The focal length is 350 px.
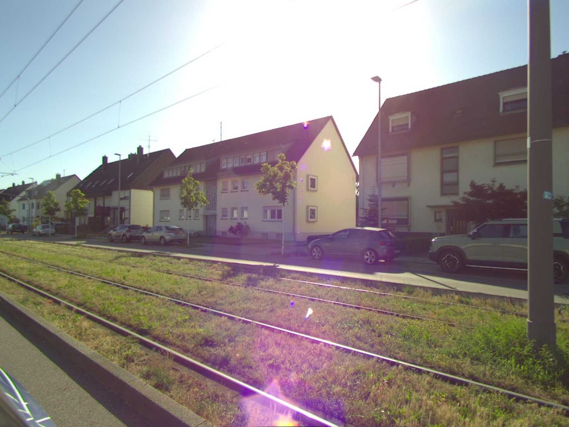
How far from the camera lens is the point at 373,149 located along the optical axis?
24512 mm

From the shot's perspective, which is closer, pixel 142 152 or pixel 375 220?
pixel 375 220

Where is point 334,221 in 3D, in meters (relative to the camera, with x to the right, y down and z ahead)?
(4.83, 0.70, 33.83)

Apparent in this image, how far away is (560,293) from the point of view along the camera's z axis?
847cm

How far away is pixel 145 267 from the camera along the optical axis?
43.2 ft

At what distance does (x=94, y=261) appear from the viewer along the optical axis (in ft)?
50.8

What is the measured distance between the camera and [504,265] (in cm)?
1064

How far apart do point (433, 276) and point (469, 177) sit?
11.4 meters

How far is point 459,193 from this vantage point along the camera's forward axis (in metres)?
20.7

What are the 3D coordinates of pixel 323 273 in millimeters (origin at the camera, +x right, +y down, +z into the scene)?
(1260, 1882, 11434)

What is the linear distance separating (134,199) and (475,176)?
4378 cm

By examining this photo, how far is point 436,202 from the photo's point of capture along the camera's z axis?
21680 mm

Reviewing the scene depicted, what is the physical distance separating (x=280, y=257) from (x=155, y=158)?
43024 millimetres

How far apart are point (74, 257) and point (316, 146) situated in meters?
20.9

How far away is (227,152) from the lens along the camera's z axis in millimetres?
40802

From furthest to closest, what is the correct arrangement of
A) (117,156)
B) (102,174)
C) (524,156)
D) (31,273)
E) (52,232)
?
(102,174) → (52,232) → (117,156) → (524,156) → (31,273)

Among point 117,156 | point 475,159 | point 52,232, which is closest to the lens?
point 475,159

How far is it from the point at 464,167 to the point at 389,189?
4.86m

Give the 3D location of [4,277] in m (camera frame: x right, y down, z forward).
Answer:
(-7.97, 1.77, 10.37)

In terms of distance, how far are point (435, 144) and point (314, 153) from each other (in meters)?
12.2

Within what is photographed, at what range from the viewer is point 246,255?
19.0m

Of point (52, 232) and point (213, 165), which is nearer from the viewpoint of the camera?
point (213, 165)
